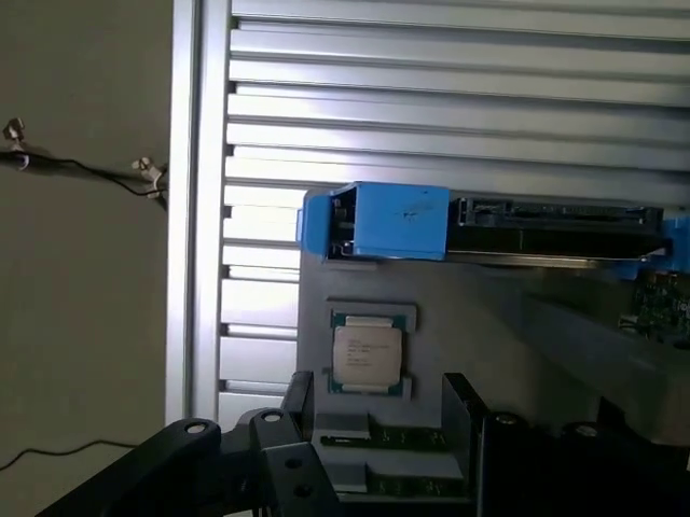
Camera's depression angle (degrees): 85
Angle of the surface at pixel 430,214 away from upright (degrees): 84
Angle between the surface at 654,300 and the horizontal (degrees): 88
